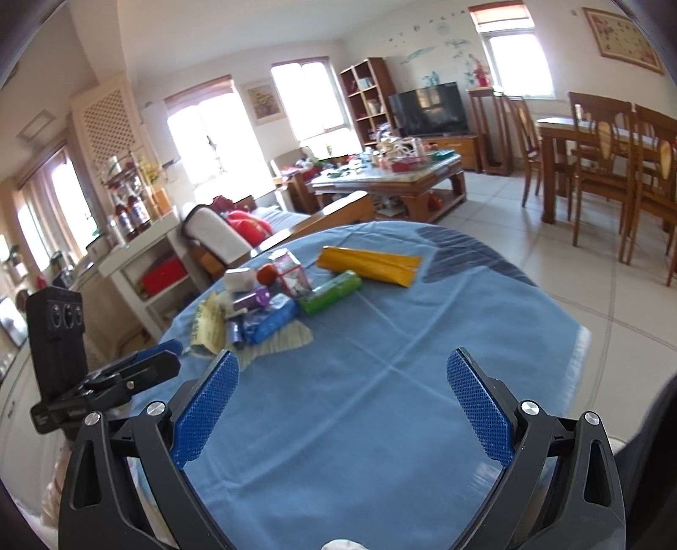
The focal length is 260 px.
<question>Measure the straight-line distance from the cluttered coffee table near x=389, y=174 to the point at x=127, y=312.
(A) 5.38 metres
(B) 10.00 metres
(C) 2.90 metres</question>
<answer>(C) 2.90 metres</answer>
<question>Measure the straight-line distance from the point at x=344, y=79 to the point at x=507, y=244.
(A) 2.79 metres
(B) 4.09 metres</question>
<answer>(B) 4.09 metres</answer>
<question>Measure the straight-line distance from the point at x=446, y=403 to the point at x=403, y=362.
(A) 0.11 metres
(B) 0.06 metres</question>
<answer>(B) 0.06 metres</answer>
<question>Measure the straight-line distance from the point at x=432, y=118 to the point at x=192, y=312.
(A) 7.97 metres
(B) 3.82 metres</question>
<answer>(B) 3.82 metres</answer>
